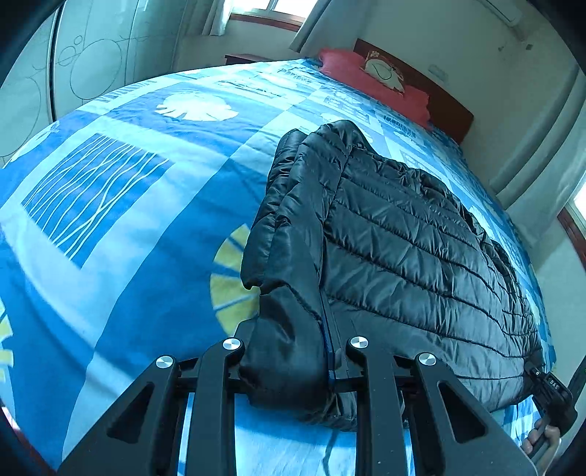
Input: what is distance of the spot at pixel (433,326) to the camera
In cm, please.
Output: about 15.2 centimeters
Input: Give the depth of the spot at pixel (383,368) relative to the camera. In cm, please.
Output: about 6.1 centimeters
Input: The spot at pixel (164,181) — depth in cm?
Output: about 18.0 centimeters
